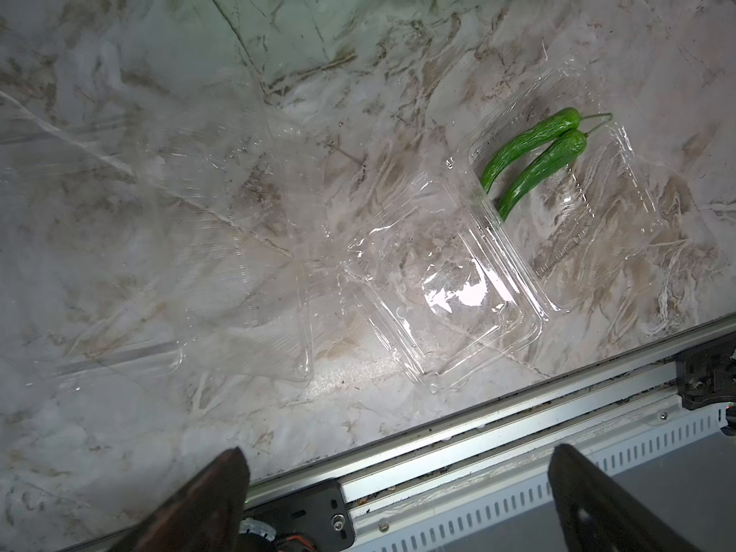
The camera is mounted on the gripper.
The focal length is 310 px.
**Quick one: lateral offset from the jaws to the pepper seen at (563, 119) in centimetres? Number only. Positive means left.**
-14.5

**How far ahead of your fingertips is the pepper seen at (563, 119), counting only the way the gripper faces in centimetres? Number only.**
24.5

**Relative to the claw's center line in the wrist camera, how far up or down is the pepper seen at (563, 119) in centimetres? Number only. Count down as positive.**
-8.7

